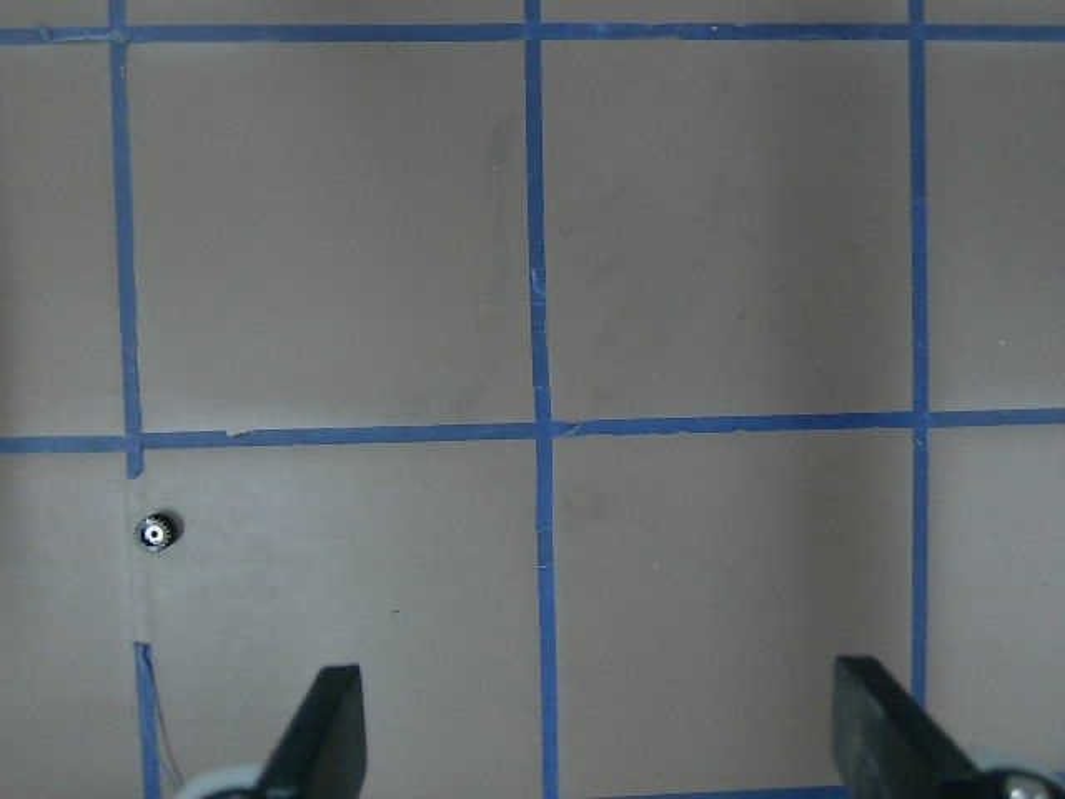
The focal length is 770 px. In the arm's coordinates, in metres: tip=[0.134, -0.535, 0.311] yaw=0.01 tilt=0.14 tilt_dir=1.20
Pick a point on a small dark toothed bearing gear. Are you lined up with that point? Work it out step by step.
Small dark toothed bearing gear: pixel (157, 531)
Spot straight below the gripper: (532, 501)
Gap right in the image ≈ -0.224 m
Gap up in the image ≈ -0.012 m
Image right, in the arm's axes = (cos(yaw), sin(yaw)) = (cos(0.01), sin(0.01)) = (1.000, 0.010)
Image up, in the arm's axes = (-sin(yaw), cos(yaw)) = (-0.010, 1.000)
Move = gap right · image right + gap up · image up = -0.224 · (1.000, 0.010) + (-0.012) · (-0.010, 1.000) = (-0.224, -0.014) m
Target = tip + move = (0.134, -0.535) + (-0.224, -0.014) = (-0.090, -0.549) m
Distance to move = √((-0.224)² + (-0.014)²) = 0.224 m
Lined up (within 0.02 m)? 0.224 ≥ 0.02, so no
